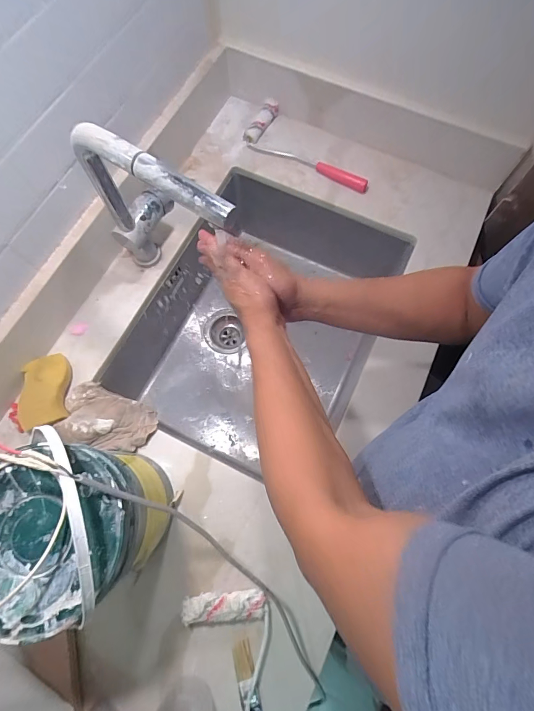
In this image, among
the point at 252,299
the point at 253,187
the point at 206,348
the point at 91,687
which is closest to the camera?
the point at 252,299

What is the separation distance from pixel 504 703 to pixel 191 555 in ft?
1.60

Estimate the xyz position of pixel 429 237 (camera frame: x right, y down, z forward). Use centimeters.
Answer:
(32.1, -23.3, 69.6)

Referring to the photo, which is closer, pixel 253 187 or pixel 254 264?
pixel 254 264

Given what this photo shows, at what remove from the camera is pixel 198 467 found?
558mm

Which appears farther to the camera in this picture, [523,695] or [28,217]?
[28,217]

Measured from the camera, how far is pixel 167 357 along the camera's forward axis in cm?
83.9

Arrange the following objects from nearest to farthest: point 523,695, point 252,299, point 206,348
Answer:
1. point 523,695
2. point 252,299
3. point 206,348

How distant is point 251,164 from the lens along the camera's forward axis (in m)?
0.73

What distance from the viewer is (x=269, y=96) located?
0.77m

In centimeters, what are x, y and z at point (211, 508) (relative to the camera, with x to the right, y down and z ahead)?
(-8.5, 23.5, 54.2)

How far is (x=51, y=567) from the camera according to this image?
0.34 metres

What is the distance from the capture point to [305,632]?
50.3 cm

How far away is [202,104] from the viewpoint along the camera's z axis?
2.265ft

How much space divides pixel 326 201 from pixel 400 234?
0.16 metres

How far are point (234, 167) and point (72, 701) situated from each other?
2.960 feet

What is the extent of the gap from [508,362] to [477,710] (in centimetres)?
20.4

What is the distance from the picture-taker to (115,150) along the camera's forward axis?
37.8 centimetres

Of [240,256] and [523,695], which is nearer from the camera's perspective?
[523,695]

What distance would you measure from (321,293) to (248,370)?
428 millimetres

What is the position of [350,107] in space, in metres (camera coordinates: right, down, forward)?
(0.166, -0.496, 0.708)

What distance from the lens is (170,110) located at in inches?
25.11
